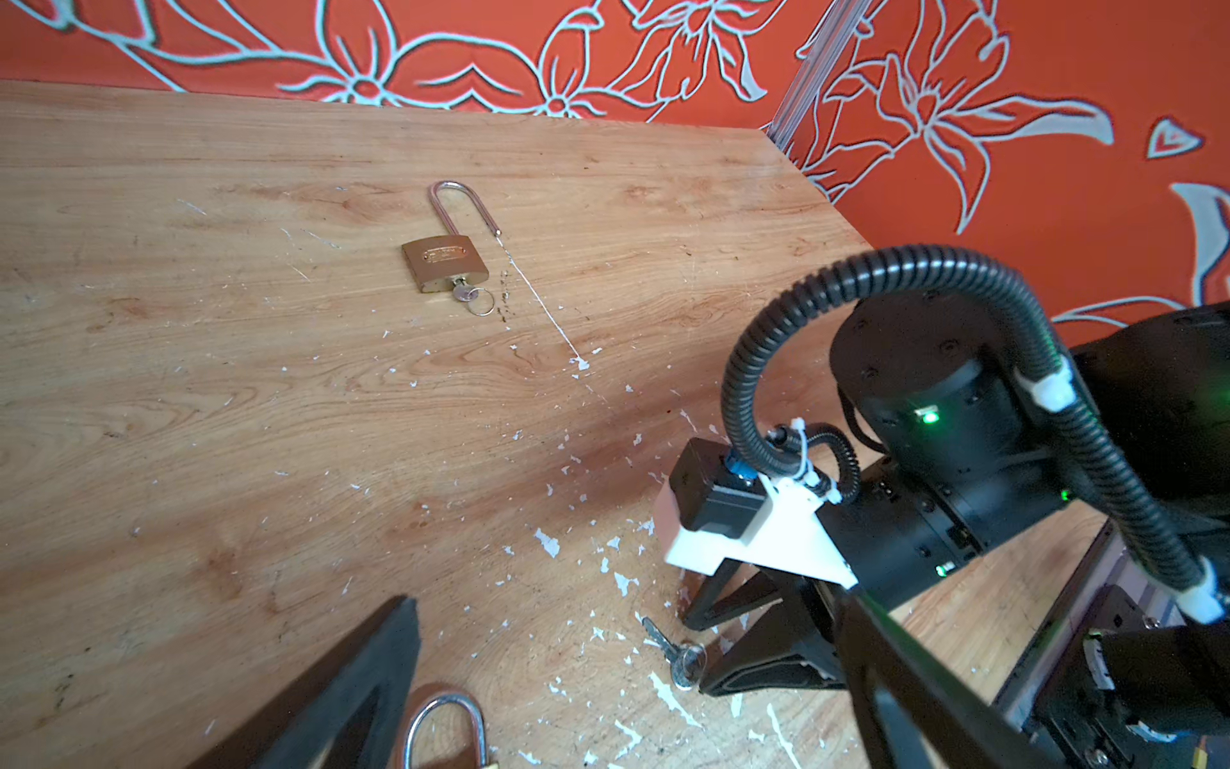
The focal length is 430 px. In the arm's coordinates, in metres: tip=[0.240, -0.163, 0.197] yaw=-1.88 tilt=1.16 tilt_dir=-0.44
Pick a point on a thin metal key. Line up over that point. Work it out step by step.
Thin metal key: pixel (685, 655)
Where the gripper would land: (517, 692)
Error right in the picture ≈ 0.100 m
Error up in the picture ≈ 0.018 m
Picture right, in the arm's axes = (cos(yaw), sin(yaw)) = (cos(-1.88), sin(-1.88)) = (-0.304, -0.953)
Picture up, in the arm's axes = (-sin(yaw), cos(yaw)) = (0.953, -0.304)
Move = error right · picture right + error up · picture up = 0.100 · (-0.304, -0.953) + 0.018 · (0.953, -0.304) = (-0.013, -0.101) m
Target = tip + move = (0.240, -0.163) + (-0.013, -0.101) = (0.227, -0.264) m
Length of the move = √((-0.013)² + (-0.101)²) = 0.102 m
Already lined up (within 0.02 m)? 0.102 ≥ 0.02, so no
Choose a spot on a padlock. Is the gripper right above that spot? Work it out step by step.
Padlock: pixel (446, 263)
Where the gripper would land: (517, 692)
Error right in the picture ≈ -0.102 m
Error up in the picture ≈ 0.273 m
Picture right, in the arm's axes = (cos(yaw), sin(yaw)) = (cos(-1.88), sin(-1.88)) = (-0.304, -0.953)
Picture up, in the arm's axes = (-sin(yaw), cos(yaw)) = (0.953, -0.304)
Move = error right · picture right + error up · picture up = -0.102 · (-0.304, -0.953) + 0.273 · (0.953, -0.304) = (0.291, 0.014) m
Target = tip + move = (0.240, -0.163) + (0.291, 0.014) = (0.531, -0.149) m
Length of the move = √(0.291² + 0.014²) = 0.291 m
Lined up (within 0.02 m)? 0.291 ≥ 0.02, so no
